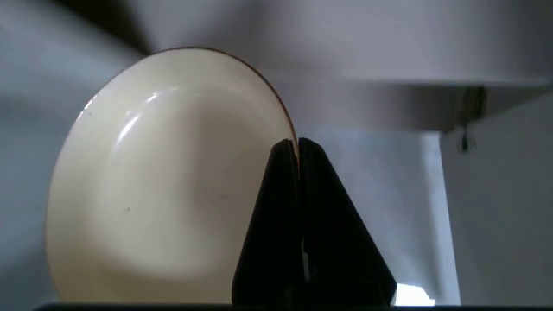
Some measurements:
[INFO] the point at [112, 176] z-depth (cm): 18
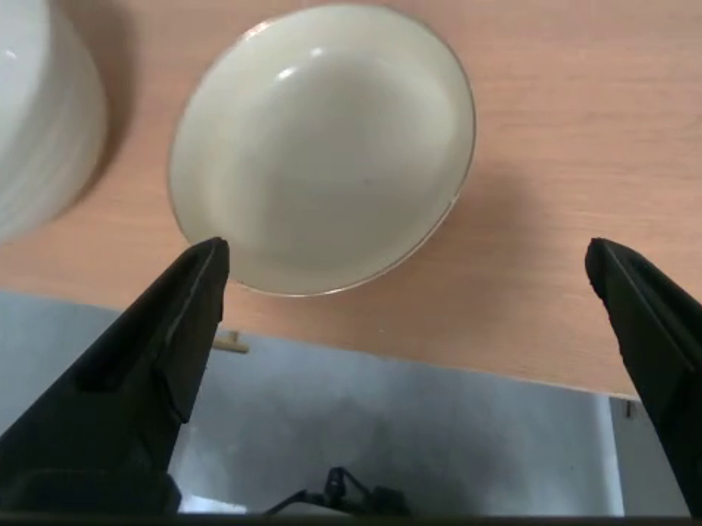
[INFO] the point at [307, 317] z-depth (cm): 23
